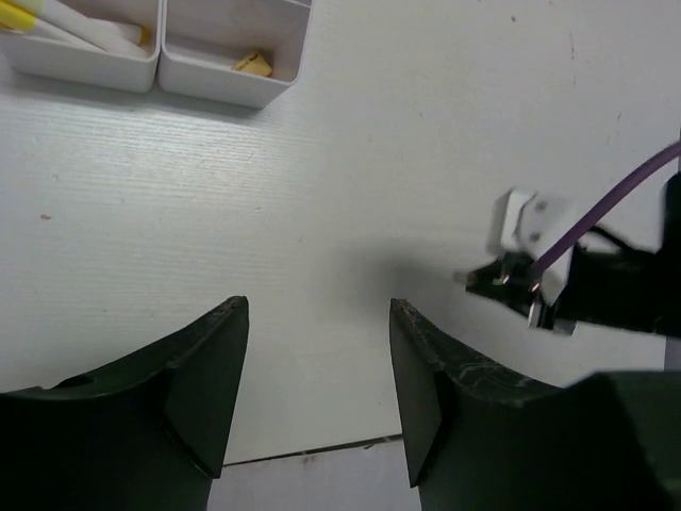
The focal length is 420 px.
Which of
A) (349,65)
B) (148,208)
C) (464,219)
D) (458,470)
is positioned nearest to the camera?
(458,470)

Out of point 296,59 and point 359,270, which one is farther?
point 359,270

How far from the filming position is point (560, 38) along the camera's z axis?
1.732ft

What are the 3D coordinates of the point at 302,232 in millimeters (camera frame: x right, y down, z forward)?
(-28, -25, 388)

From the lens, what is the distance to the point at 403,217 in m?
0.436

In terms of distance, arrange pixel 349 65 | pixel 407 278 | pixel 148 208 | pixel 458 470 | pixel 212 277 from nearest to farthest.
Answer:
pixel 458 470, pixel 148 208, pixel 212 277, pixel 349 65, pixel 407 278

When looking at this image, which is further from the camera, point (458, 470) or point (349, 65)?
point (349, 65)

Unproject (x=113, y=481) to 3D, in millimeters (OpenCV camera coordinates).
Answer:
(-34, 34, 64)

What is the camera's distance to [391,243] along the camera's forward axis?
431 millimetres

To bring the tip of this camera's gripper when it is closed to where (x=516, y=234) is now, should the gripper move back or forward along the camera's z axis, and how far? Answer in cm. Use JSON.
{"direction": "forward", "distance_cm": 10.8}

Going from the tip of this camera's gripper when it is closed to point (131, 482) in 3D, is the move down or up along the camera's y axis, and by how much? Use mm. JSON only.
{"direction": "down", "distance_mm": 20}

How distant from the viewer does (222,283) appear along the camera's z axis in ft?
1.176

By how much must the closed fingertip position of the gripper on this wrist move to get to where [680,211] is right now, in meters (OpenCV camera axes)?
(0.195, -0.043, 0.075)

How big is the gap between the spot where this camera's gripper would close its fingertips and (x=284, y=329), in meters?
0.244

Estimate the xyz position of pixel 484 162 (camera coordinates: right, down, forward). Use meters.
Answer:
(0.176, -0.112, 0.482)

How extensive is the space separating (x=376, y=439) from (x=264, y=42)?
1.282 ft

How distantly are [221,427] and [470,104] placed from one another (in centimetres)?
45.7

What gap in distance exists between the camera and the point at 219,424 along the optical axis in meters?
0.112

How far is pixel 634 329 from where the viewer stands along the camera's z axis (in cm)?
28.7

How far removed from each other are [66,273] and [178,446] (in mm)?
281

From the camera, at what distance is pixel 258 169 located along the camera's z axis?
0.367 m

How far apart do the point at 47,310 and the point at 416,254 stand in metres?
0.334

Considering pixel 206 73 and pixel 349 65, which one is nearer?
pixel 206 73

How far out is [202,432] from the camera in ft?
0.323

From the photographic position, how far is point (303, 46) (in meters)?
0.295

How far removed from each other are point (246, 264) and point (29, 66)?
8.10 inches

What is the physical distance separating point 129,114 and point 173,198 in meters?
0.071
